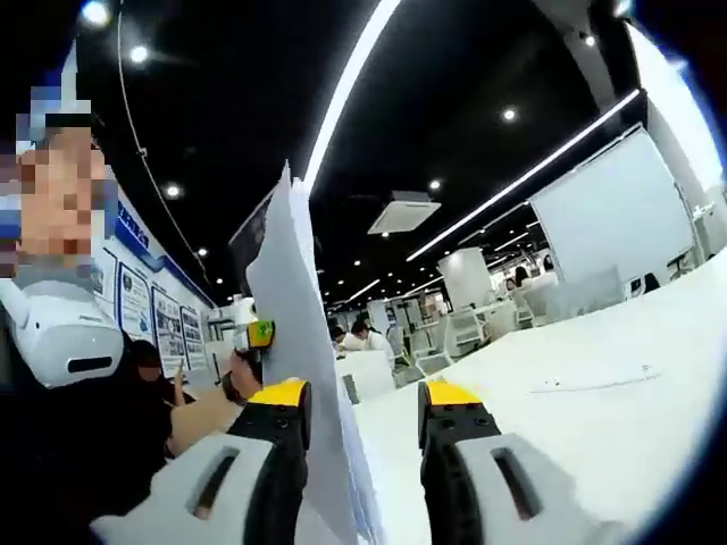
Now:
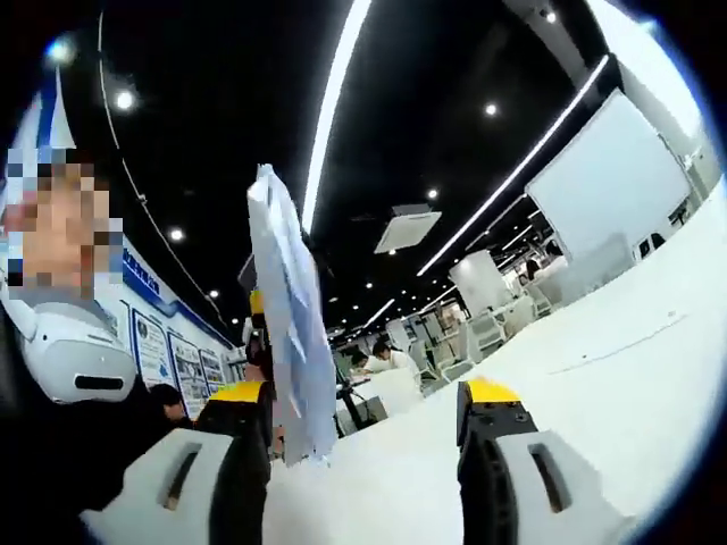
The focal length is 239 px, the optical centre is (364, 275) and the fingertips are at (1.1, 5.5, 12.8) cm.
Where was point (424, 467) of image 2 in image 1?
[390, 462]
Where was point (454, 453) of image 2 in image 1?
[417, 455]
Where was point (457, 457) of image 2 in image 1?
[419, 459]
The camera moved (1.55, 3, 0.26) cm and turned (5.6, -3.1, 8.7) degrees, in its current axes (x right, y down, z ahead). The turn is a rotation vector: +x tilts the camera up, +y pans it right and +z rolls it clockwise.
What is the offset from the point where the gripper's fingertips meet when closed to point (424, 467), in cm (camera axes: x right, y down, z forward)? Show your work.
Match in image 1: (390, 462)
Lens distortion: too large to triangulate
Estimated depth: about 25.6 cm
Right of the camera: about 8.7 cm
Down from the camera: about 27.8 cm
From the fingertips = (right, down, depth) - fingertips = (8.7, 27.8, 25.6) - (1.1, 5.5, 12.8) = (7.6, 22.3, 12.8) cm
Would the fingertips close on that exact spot? no
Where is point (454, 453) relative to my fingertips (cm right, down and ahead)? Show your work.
Match in image 1: (417, 455)
Lens distortion: too large to triangulate
Estimated depth: about 25.6 cm
Right of the camera: about 13.1 cm
Down from the camera: about 25.7 cm
From the fingertips = (right, down, depth) - fingertips = (13.1, 25.7, 25.6) - (1.1, 5.5, 12.8) = (12.0, 20.2, 12.8) cm
Would the fingertips close on that exact spot? no
